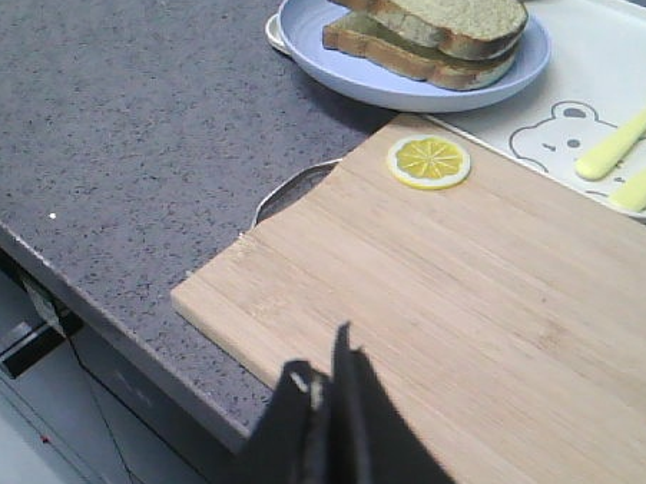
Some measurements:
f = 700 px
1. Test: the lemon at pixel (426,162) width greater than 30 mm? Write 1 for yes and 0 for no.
1
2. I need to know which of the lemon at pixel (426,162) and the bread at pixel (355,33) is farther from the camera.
The bread
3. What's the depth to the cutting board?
381 mm
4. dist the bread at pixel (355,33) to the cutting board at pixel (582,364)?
319 mm
